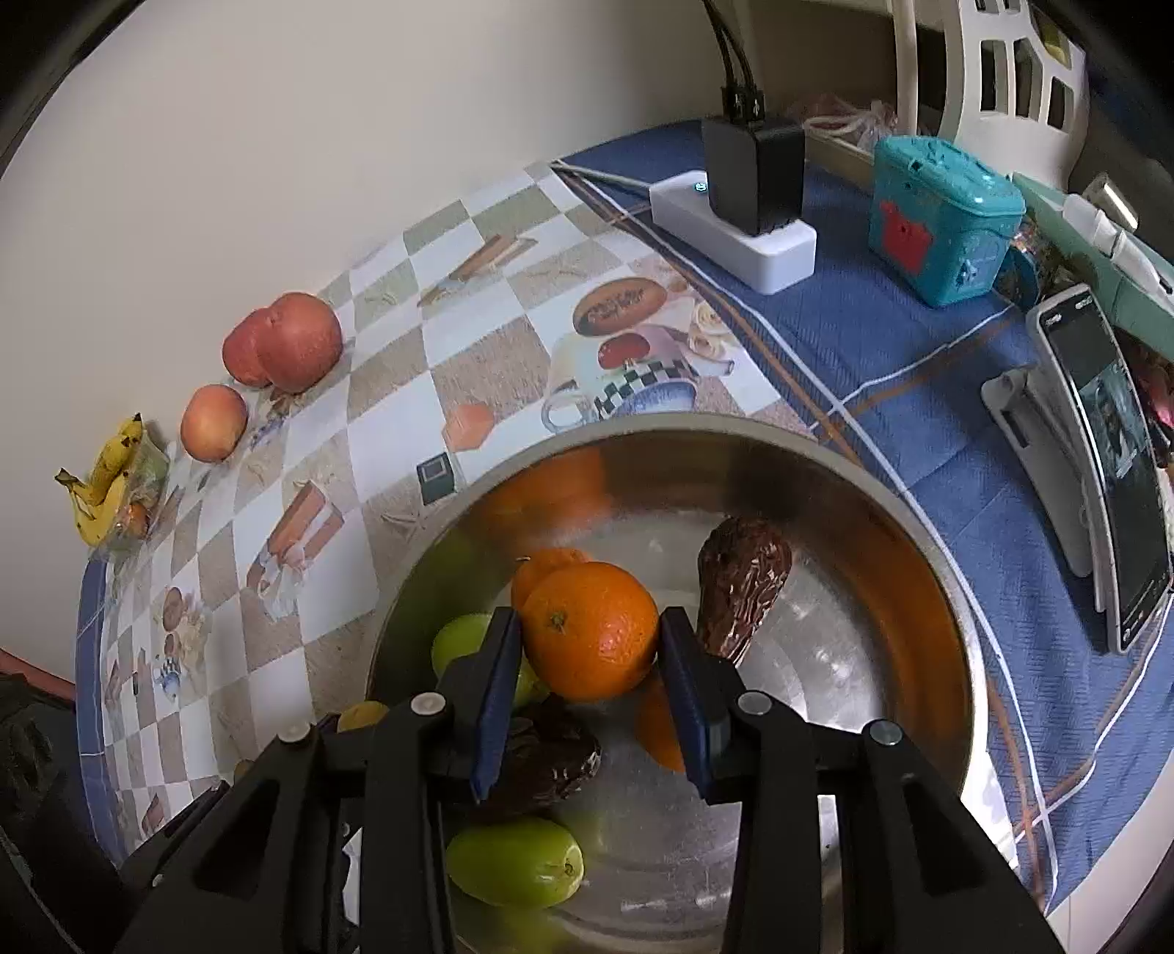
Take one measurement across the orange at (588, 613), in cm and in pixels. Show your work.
True size ~ 3.7 cm
Endpoints: (584, 563), (597, 700)
Size in the image = sqrt((597 - 584)**2 + (700 - 563)**2) = 138 px
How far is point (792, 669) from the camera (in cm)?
14.7
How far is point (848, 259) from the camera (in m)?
0.213
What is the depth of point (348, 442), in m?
0.253
